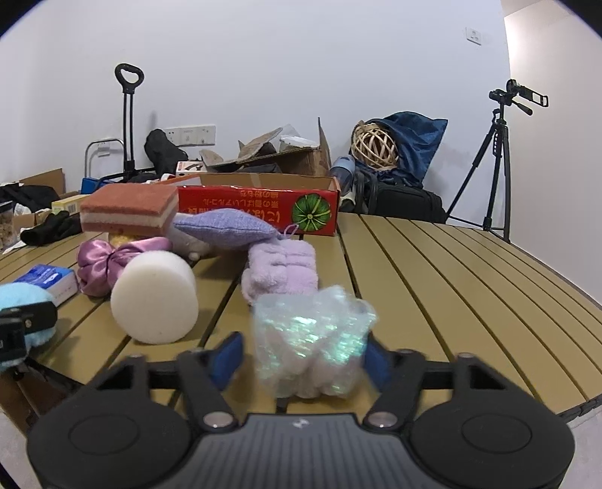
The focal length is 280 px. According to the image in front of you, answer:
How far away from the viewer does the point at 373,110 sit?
985mm

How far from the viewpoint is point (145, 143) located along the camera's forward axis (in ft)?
3.41

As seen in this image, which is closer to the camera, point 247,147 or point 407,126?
point 247,147

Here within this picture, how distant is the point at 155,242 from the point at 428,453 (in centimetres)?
24.0

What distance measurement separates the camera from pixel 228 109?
1.00 m

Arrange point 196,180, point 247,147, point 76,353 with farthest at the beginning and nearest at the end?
point 247,147
point 196,180
point 76,353

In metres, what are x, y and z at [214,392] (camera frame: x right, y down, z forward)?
(-0.023, 0.031, 0.066)

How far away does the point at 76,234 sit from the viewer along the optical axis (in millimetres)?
388

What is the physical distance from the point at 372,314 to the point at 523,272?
1.272 feet

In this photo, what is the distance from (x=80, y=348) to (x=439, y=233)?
56.7cm

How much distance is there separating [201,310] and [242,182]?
1.514 ft

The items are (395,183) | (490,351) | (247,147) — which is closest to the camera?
(490,351)

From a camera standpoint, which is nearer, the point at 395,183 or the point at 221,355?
the point at 221,355

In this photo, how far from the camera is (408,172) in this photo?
0.88 metres

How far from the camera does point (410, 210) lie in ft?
2.49

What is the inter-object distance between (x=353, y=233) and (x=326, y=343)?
353 millimetres

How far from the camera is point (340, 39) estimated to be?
86.2 cm

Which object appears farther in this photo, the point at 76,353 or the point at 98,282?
the point at 98,282

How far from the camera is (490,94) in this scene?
2.262ft

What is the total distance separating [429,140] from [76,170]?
1686 mm

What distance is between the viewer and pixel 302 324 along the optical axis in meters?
0.12

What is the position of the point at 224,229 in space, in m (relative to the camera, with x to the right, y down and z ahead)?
(-0.065, -0.035, 0.224)

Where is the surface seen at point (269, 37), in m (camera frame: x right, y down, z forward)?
(-0.138, -0.989, 0.864)
